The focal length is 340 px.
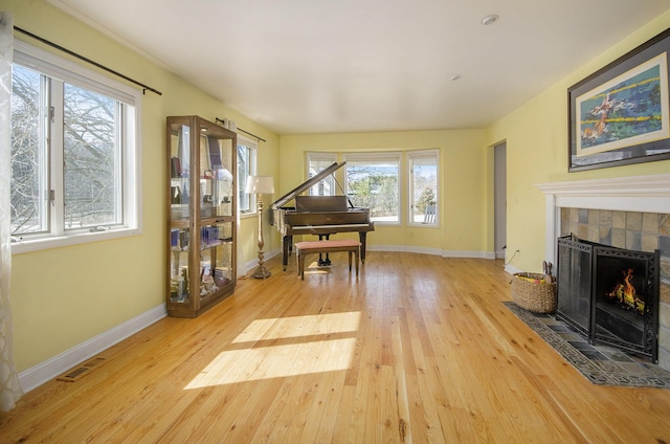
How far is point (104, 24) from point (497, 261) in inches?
249

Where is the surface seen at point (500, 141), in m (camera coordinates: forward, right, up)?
(5.74, 2.80, 1.35)

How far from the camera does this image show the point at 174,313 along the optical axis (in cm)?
338

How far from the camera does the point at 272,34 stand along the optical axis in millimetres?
2674

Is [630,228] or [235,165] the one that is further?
[235,165]

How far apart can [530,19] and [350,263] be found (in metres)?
3.65

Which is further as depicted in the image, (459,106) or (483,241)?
(483,241)

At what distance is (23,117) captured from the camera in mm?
2123

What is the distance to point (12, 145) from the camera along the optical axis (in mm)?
2055

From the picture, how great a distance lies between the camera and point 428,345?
2705mm

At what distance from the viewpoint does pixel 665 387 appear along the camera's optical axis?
207 centimetres

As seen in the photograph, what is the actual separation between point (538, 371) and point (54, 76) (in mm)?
3765

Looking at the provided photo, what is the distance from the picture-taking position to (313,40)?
278 cm

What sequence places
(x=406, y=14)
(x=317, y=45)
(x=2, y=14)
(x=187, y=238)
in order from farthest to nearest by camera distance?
(x=187, y=238)
(x=317, y=45)
(x=406, y=14)
(x=2, y=14)

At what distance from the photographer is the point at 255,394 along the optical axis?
2027 mm

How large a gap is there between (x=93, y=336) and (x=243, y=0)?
265cm

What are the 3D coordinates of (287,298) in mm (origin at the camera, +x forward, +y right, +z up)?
(3988, -558, -902)

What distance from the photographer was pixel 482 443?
160 cm

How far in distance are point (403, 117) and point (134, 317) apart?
4.61 metres

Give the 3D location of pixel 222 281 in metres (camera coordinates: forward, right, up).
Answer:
(3.99, -1.32, -0.69)

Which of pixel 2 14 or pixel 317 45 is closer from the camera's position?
pixel 2 14

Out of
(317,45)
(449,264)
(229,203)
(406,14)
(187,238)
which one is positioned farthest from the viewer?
(449,264)

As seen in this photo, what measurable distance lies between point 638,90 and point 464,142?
391 centimetres
